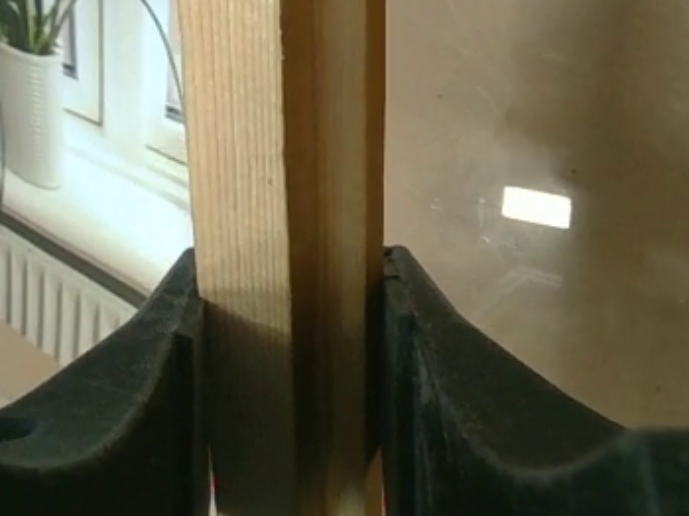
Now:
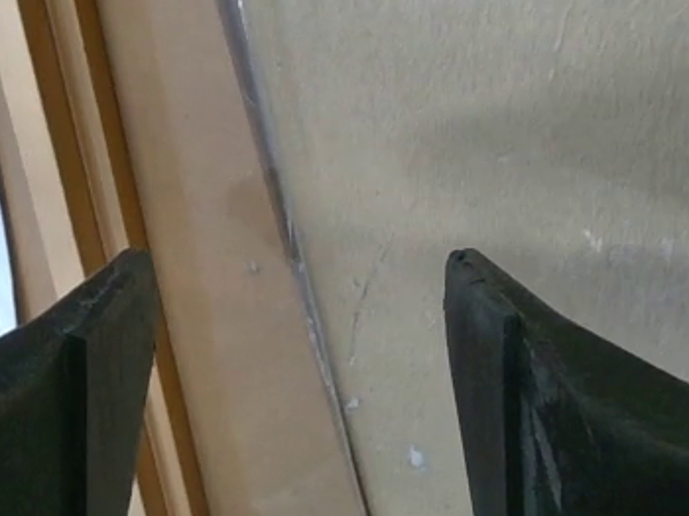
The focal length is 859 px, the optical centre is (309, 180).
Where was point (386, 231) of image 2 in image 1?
out of view
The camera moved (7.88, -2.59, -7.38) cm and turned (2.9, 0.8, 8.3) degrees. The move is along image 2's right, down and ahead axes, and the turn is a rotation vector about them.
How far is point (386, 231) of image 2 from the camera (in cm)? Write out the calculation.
Match in image 1: out of view, so can't triangulate
Estimated depth ≈ 19.7 cm
